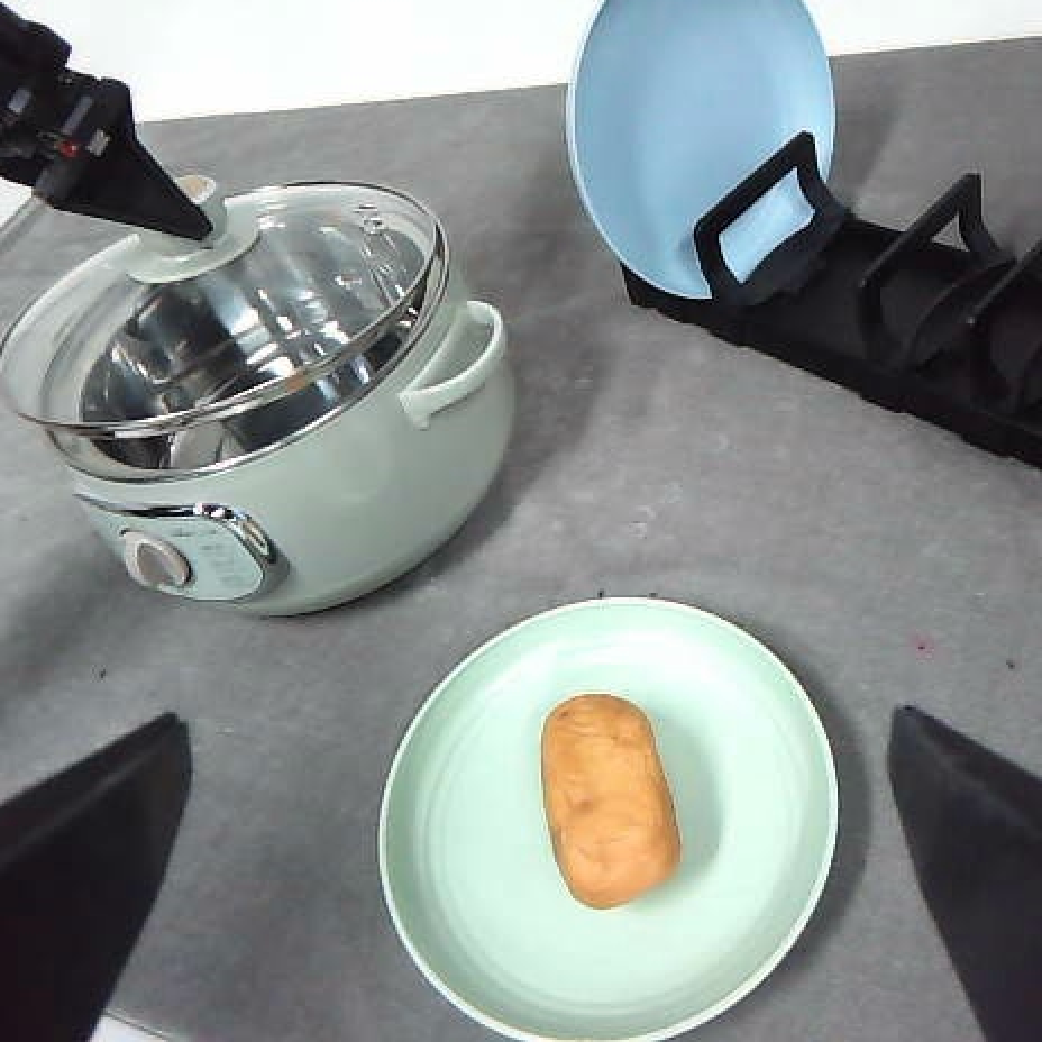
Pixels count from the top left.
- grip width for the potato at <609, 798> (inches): 2.0
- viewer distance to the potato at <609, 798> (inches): 16.0
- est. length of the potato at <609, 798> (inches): 3.4
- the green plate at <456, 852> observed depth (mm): 458
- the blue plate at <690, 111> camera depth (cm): 62.2
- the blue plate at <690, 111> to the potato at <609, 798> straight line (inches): 16.6
